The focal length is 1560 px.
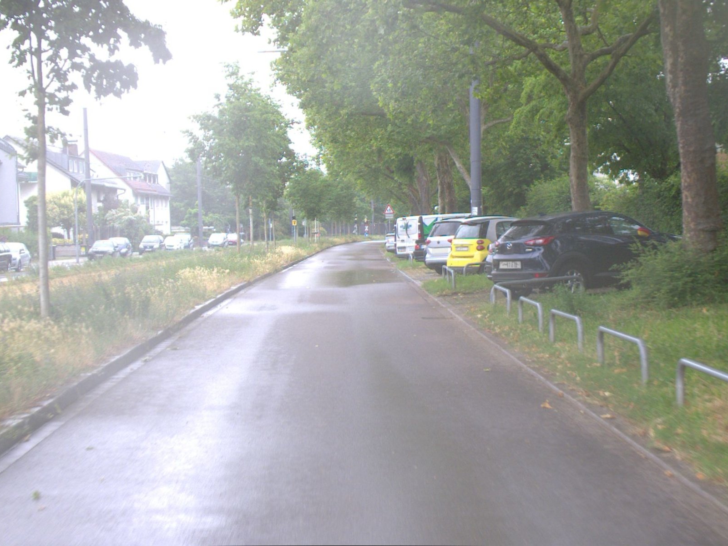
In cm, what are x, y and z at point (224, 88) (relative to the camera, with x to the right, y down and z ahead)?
(-454, -596, 5055)

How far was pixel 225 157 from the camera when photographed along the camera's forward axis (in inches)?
1974

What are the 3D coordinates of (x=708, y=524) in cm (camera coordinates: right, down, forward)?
(172, 125, 783)

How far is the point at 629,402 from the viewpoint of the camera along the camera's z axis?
40.0 feet

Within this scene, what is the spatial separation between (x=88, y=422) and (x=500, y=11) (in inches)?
980

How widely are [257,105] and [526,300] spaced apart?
26.0 meters

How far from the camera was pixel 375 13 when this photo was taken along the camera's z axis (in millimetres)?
32129

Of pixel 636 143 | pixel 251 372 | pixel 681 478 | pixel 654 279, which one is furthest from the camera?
pixel 636 143

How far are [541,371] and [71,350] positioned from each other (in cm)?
461

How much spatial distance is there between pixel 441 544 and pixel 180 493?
1785 millimetres

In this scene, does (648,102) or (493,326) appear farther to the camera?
(648,102)

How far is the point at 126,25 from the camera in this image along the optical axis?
18.1m

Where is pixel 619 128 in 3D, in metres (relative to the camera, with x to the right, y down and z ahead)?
(7.03, -3.95, 43.01)

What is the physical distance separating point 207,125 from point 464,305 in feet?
82.4

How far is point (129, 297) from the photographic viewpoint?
2125 centimetres

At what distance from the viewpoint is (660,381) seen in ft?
41.6

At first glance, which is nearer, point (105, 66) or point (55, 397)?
point (55, 397)

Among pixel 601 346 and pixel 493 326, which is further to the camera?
pixel 493 326

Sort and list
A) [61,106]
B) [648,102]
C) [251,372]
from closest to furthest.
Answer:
[251,372] < [61,106] < [648,102]

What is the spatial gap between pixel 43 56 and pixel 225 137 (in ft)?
109

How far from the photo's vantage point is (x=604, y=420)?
469 inches

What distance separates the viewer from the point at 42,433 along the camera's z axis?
35.6 feet

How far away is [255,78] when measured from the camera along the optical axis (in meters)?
50.4
